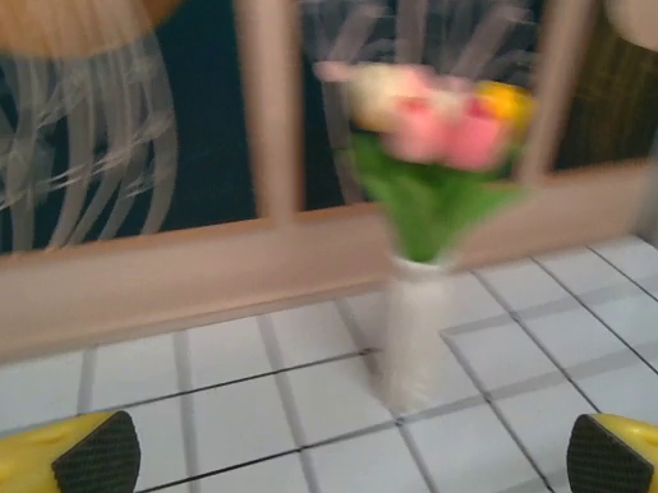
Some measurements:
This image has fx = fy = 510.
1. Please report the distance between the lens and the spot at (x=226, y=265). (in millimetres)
624 millimetres
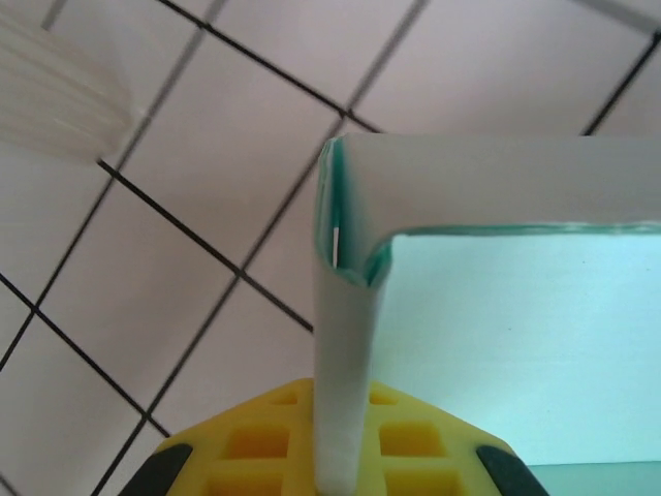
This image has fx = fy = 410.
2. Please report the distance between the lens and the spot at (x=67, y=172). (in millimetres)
248 millimetres
